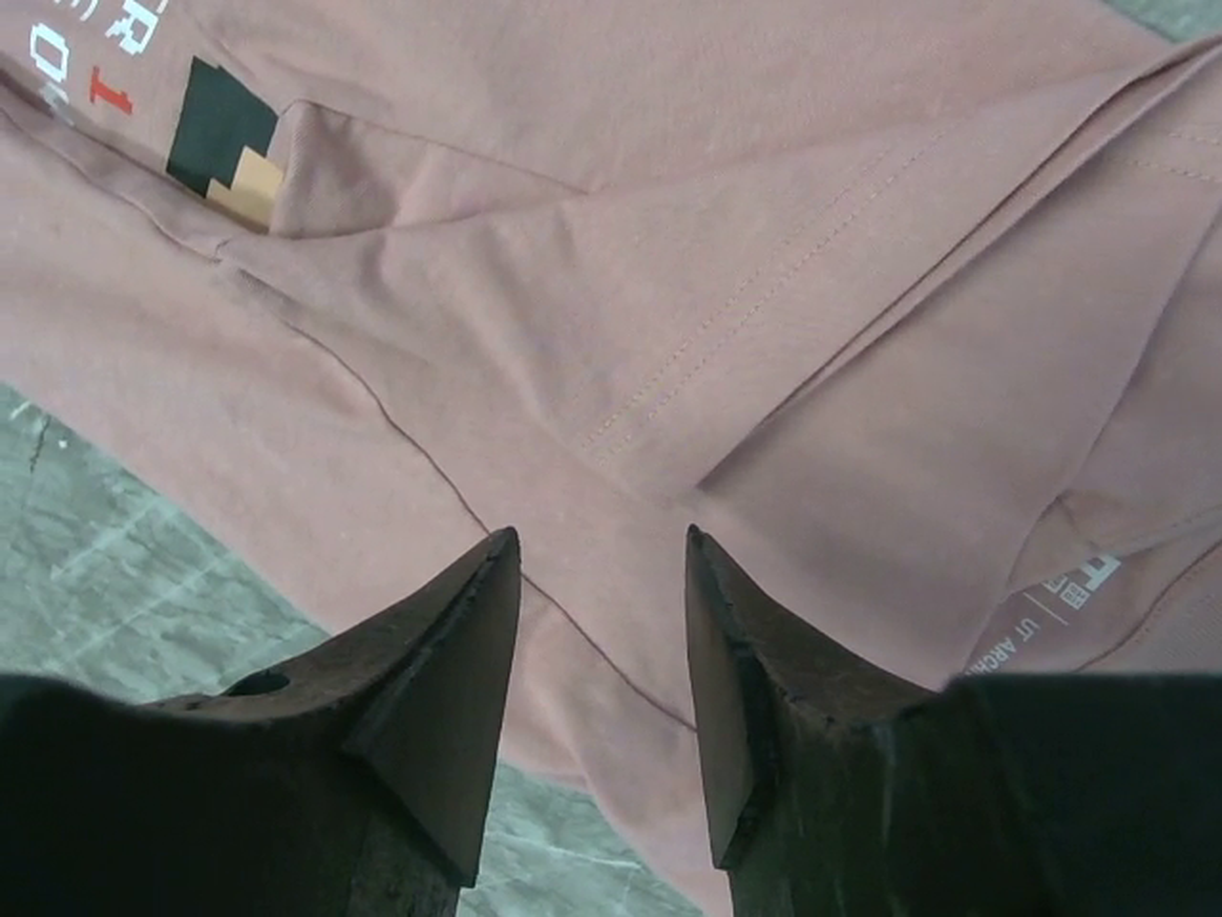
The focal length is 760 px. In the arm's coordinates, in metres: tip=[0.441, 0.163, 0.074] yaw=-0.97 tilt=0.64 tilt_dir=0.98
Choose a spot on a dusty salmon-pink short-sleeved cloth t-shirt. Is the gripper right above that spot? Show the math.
Dusty salmon-pink short-sleeved cloth t-shirt: at (837, 285)
Spot straight below the gripper: (663, 467)
Error right in the picture ~ 0.040 m
Error up in the picture ~ 0.048 m
Picture right, in the arm's axes = (cos(yaw), sin(yaw)) = (cos(-0.97), sin(-0.97)) = (0.565, -0.825)
Picture up, in the arm's axes = (-sin(yaw), cos(yaw)) = (0.825, 0.565)
Move = error right * picture right + error up * picture up = 0.040 * (0.565, -0.825) + 0.048 * (0.825, 0.565) = (0.062, -0.006) m
Target = tip + move = (0.441, 0.163) + (0.062, -0.006) = (0.503, 0.157) m
Distance to move = sqrt(0.062**2 + (-0.006)**2) = 0.062 m
Lined up (within 0.02 m)? 0.062 >= 0.02, so no
